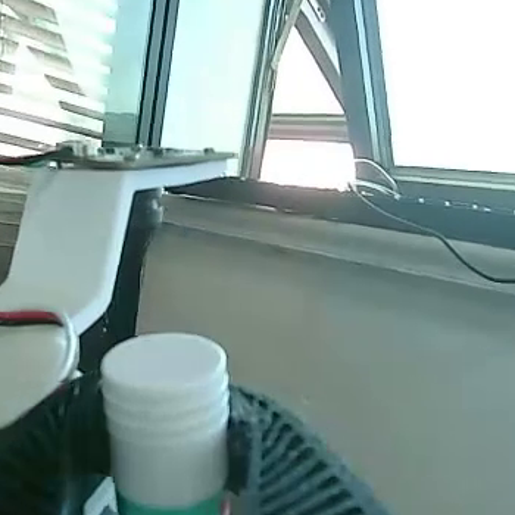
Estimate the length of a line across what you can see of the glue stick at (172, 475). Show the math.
True size ≈ 2.0 cm
Edge pixels: (114, 477), (226, 475)
Size in the image = √((226 - 114)² + (477 - 475)²) = 112 px
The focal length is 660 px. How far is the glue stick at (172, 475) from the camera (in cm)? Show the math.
Distance = focal length × true size / size in the image = 660 × 2.0 / 112 = 11.8 cm
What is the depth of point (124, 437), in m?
0.112
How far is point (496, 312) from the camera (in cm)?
48.2
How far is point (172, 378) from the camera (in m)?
0.110
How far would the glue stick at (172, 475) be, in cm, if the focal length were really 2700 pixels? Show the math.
Distance = focal length × true size / size in the image = 2700 × 2.0 / 112 = 48.2 cm
